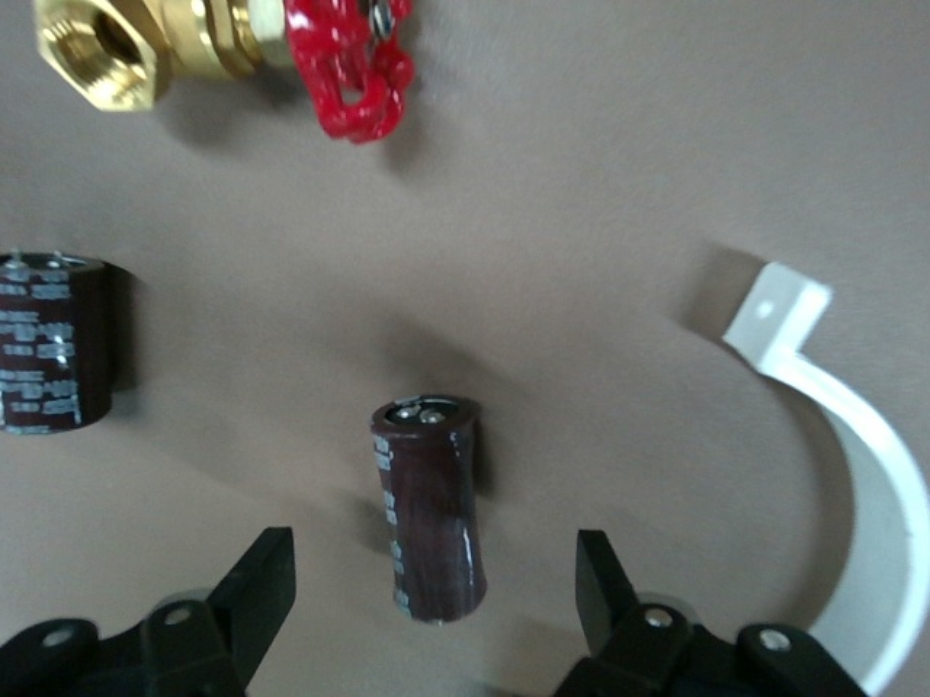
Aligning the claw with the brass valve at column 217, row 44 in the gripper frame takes forty-four millimetres to the left and one hundred thirty-three millimetres up.
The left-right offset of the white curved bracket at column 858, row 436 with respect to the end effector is one hundred fourteen millimetres to the right.
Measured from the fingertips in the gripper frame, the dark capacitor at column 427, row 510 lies one millimetre to the left, twenty millimetres up and seven millimetres back.
